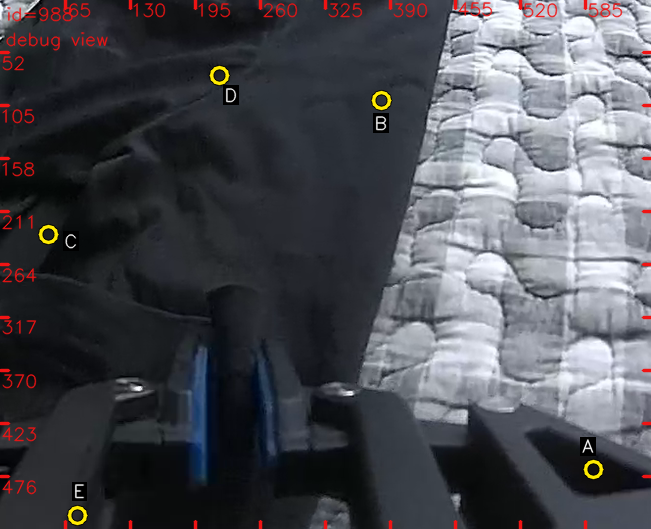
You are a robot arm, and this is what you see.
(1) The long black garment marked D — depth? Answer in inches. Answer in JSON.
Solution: {"answer_in": 10.9}
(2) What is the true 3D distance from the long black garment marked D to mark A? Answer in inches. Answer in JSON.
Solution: {"answer_in": 9.1}
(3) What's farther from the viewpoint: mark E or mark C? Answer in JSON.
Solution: {"answer": "mark C"}
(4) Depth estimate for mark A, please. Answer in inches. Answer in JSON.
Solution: {"answer_in": 3.2}
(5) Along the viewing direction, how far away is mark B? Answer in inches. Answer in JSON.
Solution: {"answer_in": 10.1}
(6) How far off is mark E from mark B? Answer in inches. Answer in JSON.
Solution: {"answer_in": 8.4}
